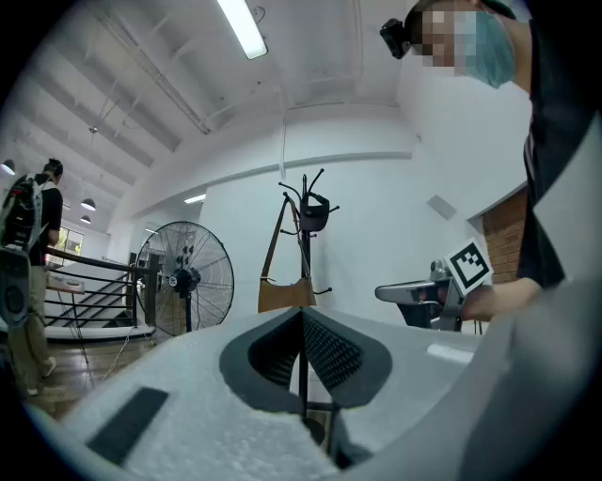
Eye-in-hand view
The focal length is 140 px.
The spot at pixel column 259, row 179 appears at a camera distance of 137 cm.
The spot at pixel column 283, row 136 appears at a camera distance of 142 cm.
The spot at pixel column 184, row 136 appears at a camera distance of 194 cm.
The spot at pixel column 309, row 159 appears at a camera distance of 126 cm.
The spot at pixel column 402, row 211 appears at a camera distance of 98 cm.
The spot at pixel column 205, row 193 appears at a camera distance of 164 cm.
